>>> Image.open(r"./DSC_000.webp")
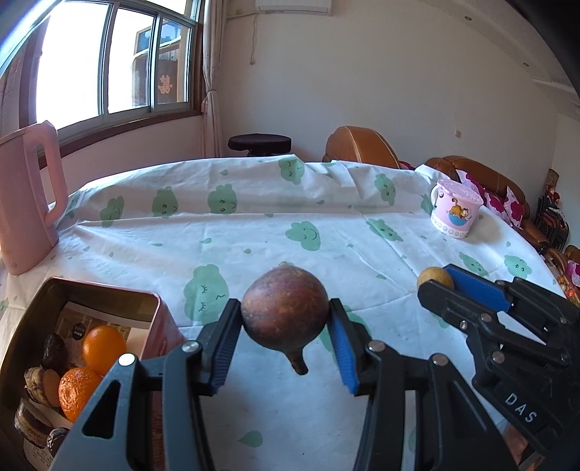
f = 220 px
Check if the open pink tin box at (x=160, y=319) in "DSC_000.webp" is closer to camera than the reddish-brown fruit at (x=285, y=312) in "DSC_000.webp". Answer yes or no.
No
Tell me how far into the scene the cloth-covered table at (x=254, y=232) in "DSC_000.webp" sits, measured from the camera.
Approx. 280 mm
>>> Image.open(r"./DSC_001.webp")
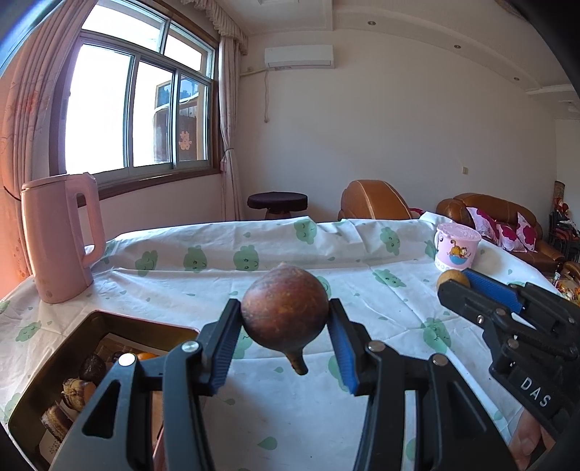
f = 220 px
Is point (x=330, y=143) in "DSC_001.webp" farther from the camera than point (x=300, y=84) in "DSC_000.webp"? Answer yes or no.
Yes
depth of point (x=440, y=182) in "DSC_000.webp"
Approx. 320 mm
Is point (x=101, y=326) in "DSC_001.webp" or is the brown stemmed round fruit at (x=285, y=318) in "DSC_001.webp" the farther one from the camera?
Point (x=101, y=326) in "DSC_001.webp"
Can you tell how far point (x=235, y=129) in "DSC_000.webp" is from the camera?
Approx. 2166 mm
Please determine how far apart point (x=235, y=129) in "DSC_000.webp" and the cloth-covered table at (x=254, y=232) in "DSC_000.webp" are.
Approx. 2336 mm
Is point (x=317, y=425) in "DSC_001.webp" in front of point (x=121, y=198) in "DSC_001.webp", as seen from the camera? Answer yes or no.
Yes
